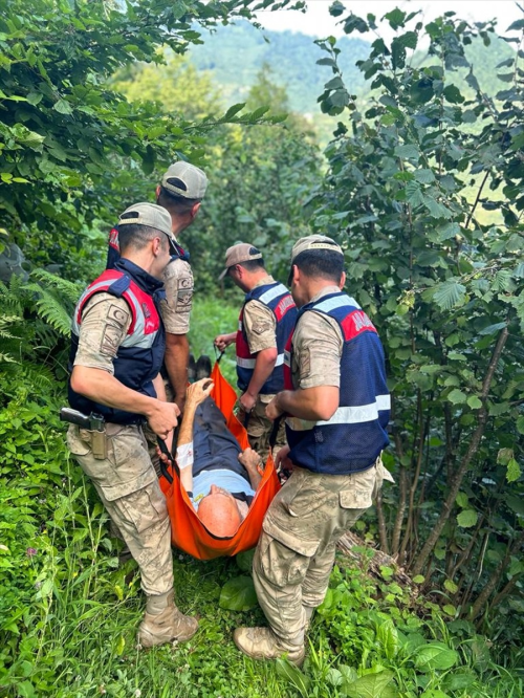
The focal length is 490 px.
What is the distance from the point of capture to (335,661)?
7.71 ft

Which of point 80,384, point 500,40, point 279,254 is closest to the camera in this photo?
point 80,384

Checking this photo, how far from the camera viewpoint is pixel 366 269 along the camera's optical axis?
2.98 meters

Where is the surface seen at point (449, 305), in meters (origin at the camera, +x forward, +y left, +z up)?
(2.27, -0.86, 0.20)

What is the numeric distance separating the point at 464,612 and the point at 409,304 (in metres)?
1.82

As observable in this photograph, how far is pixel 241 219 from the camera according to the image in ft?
15.4

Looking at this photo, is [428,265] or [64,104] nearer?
[64,104]

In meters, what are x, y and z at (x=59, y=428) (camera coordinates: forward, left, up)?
(2.74, 1.13, -0.44)

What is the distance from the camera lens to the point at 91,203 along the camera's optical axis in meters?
3.59

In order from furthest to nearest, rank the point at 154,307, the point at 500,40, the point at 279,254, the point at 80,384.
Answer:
the point at 279,254 > the point at 500,40 > the point at 154,307 > the point at 80,384

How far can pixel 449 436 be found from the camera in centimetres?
291

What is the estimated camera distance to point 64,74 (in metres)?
2.70

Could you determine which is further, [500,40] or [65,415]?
[500,40]

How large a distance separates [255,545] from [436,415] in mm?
1283

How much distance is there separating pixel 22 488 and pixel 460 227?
263 centimetres

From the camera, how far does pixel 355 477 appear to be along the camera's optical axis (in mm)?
2152

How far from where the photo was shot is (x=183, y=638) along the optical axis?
2336 mm

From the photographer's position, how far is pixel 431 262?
8.82 ft

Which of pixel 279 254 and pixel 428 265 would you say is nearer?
pixel 428 265

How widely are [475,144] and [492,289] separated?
1114mm

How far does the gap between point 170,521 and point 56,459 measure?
2.34 ft

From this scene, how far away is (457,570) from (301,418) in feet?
5.82

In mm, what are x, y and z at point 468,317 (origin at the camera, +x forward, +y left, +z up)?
(2785, -1168, 180)
